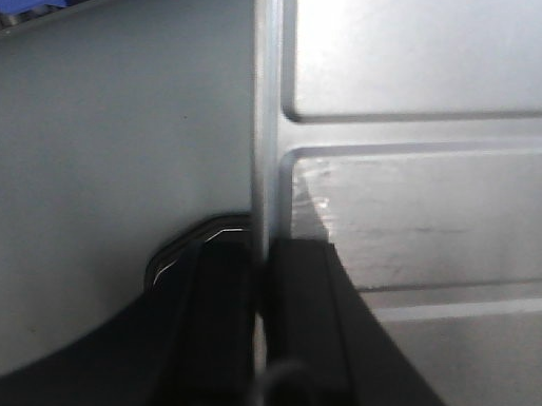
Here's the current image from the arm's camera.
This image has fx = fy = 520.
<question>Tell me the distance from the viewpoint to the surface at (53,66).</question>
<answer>874 mm.</answer>
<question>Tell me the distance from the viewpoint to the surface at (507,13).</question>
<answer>113 mm.</answer>
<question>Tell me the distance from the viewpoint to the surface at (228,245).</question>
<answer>106 mm.</answer>
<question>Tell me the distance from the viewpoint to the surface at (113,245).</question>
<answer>935 mm.</answer>
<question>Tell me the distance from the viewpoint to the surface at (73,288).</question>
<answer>947 mm.</answer>
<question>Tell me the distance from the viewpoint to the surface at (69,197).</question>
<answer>918 mm.</answer>
